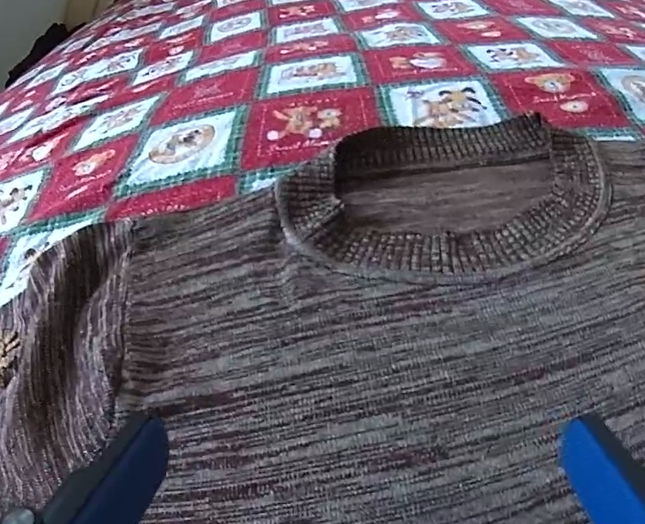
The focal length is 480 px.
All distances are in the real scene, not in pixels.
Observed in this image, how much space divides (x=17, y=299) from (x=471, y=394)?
25.8 cm

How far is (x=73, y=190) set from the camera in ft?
1.085

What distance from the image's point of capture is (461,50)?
40.9 centimetres

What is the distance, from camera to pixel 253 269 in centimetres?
22.3

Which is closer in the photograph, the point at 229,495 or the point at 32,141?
the point at 229,495

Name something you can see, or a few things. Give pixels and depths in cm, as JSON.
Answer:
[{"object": "sweater", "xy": [377, 375], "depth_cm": 17.3}]

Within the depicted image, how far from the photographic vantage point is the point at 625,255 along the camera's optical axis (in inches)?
7.37

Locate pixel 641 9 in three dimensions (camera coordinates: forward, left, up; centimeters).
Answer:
(52.1, -46.9, 39.3)

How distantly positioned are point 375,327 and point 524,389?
6.4 cm

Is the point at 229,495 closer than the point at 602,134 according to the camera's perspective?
Yes

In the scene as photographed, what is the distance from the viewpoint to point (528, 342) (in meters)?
0.169

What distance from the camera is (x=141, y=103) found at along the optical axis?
0.429m

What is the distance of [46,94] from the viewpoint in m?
0.601

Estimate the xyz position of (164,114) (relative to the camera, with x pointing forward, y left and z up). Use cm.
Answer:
(38.4, 13.9, 12.9)

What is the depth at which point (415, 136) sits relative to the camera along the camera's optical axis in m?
0.273

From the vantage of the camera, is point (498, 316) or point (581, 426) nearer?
point (581, 426)

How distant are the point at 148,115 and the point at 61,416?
0.957ft
